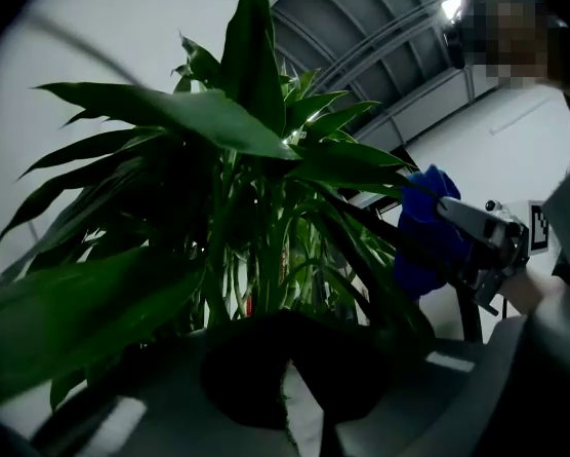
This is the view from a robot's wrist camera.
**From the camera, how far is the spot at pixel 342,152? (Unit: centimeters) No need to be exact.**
Approx. 23 centimeters

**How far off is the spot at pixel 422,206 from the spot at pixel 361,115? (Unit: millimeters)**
Approx. 2419 millimeters

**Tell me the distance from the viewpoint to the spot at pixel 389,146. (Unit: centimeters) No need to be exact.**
Approx. 184 centimeters

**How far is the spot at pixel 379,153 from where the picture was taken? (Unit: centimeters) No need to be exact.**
Approx. 21 centimeters

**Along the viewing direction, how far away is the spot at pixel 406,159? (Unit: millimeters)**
Approx. 1976 millimeters

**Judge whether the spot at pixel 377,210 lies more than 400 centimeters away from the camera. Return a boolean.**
False

